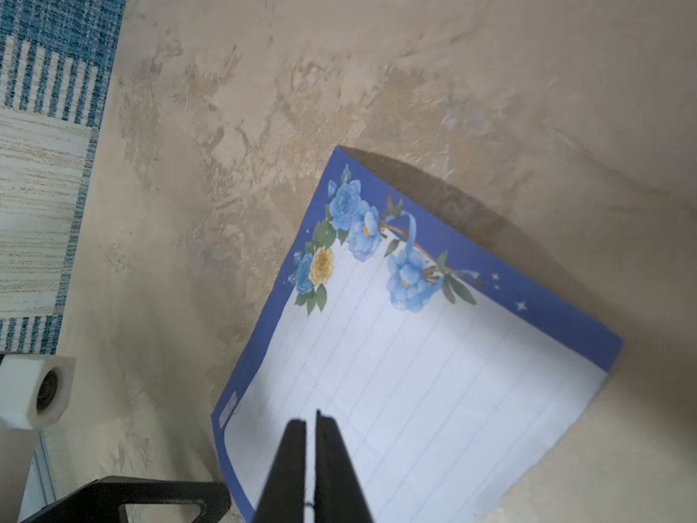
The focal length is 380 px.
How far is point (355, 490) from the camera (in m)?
0.070
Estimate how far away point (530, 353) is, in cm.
12.0
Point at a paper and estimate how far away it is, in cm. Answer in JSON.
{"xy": [408, 338], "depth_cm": 13.9}
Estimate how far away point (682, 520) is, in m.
0.096
